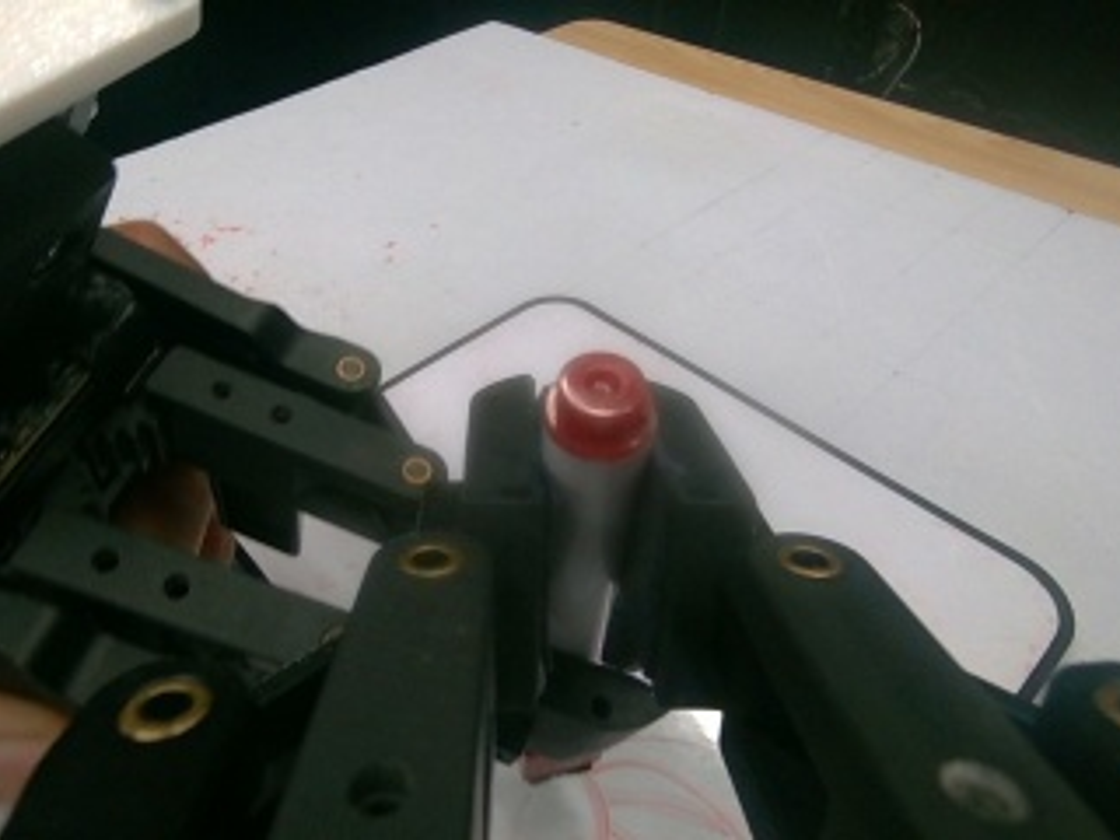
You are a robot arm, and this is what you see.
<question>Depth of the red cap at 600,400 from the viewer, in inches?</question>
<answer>4.0 in.</answer>
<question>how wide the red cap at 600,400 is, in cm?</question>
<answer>1.4 cm.</answer>
